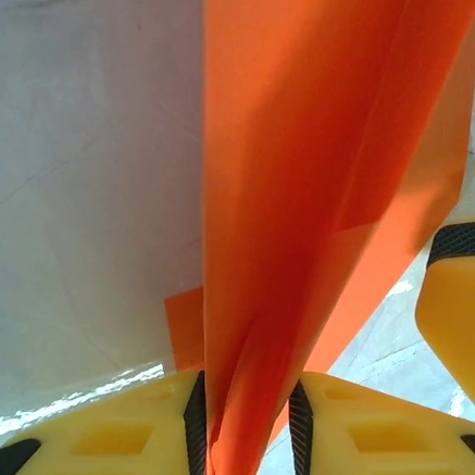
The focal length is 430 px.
How far ahead of your fingertips is the bright orange paper plane at pixel <327, 132>, counting only the way the gripper faces? Report lengths in cm. Digits only. -> 1.9
In image terms, is the bright orange paper plane at pixel <327, 132> left of the end effector? -> no
How far is the bright orange paper plane at pixel <327, 132> displaced vertically from the end effector's aim, in the end effector frame? Report lengths in cm. Digits only. Positive means up. -> +5.2
